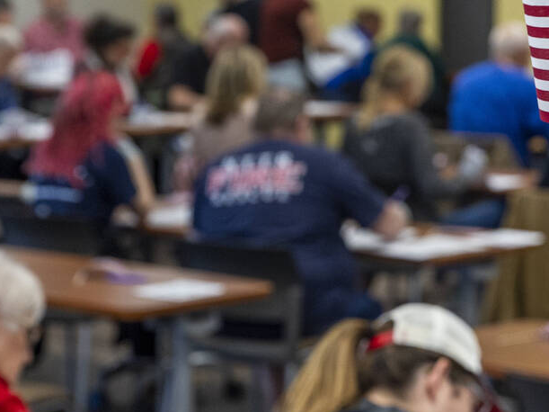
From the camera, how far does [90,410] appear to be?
12.1 meters

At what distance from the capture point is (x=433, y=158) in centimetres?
1356

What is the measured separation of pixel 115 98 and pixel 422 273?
519cm

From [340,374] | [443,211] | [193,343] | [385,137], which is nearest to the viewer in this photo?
[340,374]

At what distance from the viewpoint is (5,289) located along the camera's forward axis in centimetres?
578

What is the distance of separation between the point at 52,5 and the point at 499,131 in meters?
9.52

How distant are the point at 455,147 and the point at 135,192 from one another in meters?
3.31

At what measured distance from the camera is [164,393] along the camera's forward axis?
10.7 metres

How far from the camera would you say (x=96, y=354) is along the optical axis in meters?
14.2

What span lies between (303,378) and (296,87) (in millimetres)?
15354

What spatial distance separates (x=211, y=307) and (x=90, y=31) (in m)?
6.93

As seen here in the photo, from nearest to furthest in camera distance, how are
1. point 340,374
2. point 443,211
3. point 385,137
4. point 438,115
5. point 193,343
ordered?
point 340,374, point 193,343, point 385,137, point 443,211, point 438,115

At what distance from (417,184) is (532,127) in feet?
10.3

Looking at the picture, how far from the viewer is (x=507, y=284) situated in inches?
460

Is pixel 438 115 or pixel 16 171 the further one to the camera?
pixel 438 115

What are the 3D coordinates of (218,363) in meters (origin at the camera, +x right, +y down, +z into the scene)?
(-0.20, 0.57, 11.49)

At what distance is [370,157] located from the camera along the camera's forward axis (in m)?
13.5

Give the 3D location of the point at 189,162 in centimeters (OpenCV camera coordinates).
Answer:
(-37, -19, 1383)

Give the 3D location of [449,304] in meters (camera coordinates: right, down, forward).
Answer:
(0.87, 0.49, 15.81)

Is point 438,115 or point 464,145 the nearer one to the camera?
point 464,145

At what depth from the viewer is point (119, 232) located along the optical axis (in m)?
12.6

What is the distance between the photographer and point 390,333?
526 centimetres

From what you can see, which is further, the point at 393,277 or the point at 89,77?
the point at 393,277
